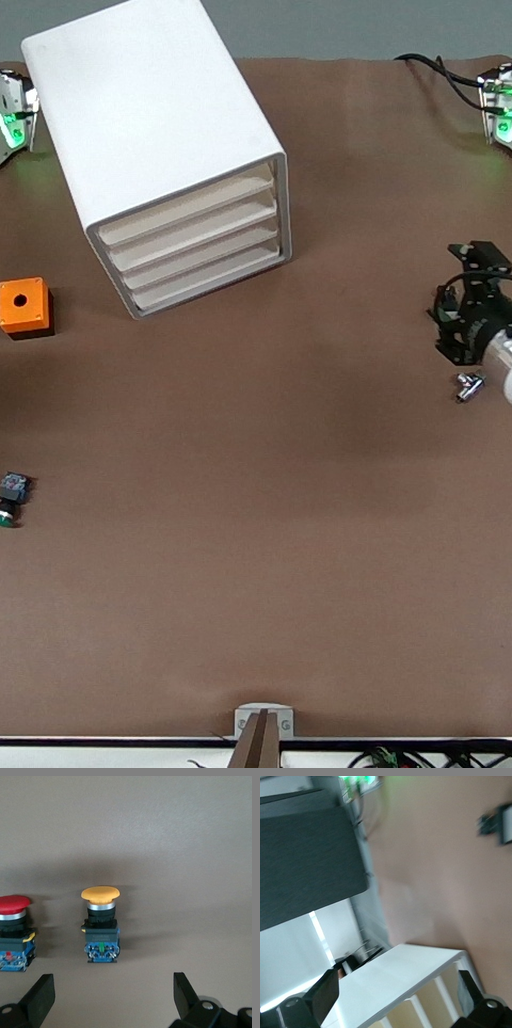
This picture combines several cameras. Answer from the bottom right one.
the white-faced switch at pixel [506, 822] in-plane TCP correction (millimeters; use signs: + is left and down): [-129, -156]
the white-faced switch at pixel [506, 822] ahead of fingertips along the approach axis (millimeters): 101
